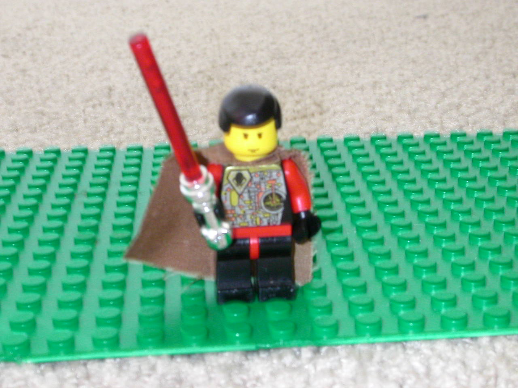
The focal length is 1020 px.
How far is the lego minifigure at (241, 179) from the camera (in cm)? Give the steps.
Endpoints: (133, 35), (292, 297)
Real span ≈ 5.8 cm
Span in pixels = sqrt((292 - 133)^2 + (297 - 35)^2) = 306 px
Distance = focal length * real span / span in pixels = 1020 * 5.8 / 306 = 19.3 cm
